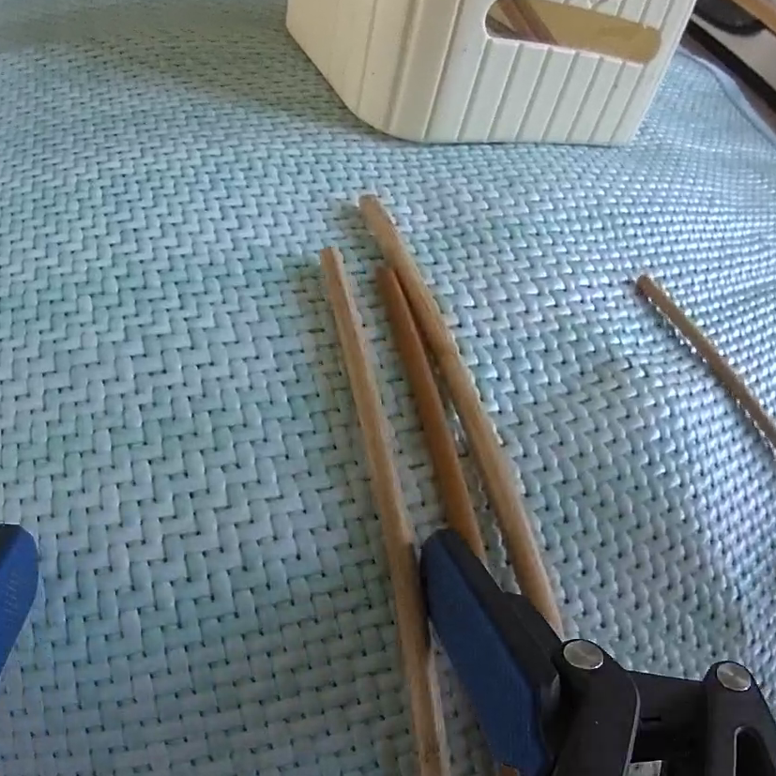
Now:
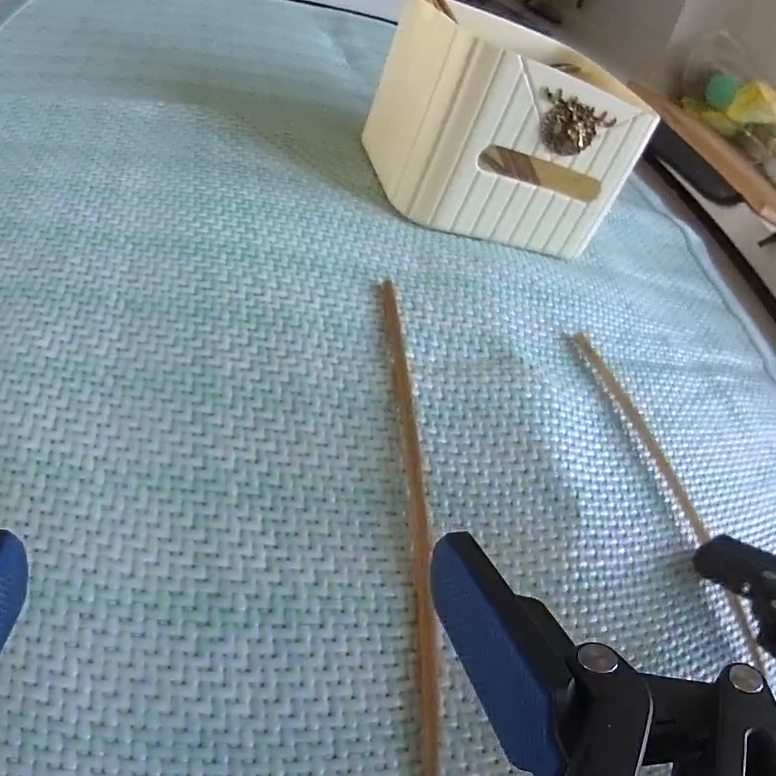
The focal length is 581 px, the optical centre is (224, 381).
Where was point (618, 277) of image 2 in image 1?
[683, 157]
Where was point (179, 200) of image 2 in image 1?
[9, 213]
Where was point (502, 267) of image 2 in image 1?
[552, 187]
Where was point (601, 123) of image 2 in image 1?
out of view
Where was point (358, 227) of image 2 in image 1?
[314, 171]
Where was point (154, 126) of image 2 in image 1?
out of view
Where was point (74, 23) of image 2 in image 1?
out of view
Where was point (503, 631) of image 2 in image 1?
on the gripper
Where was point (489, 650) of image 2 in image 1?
on the gripper
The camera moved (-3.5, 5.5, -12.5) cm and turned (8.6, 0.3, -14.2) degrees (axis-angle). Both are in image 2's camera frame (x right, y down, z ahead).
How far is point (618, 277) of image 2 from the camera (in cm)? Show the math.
In image 1: (683, 157)
Lens distortion: too large to triangulate
Estimated depth: about 35.1 cm
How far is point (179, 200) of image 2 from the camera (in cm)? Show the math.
In image 1: (9, 213)
Lens distortion: too large to triangulate
Estimated depth: about 30.8 cm
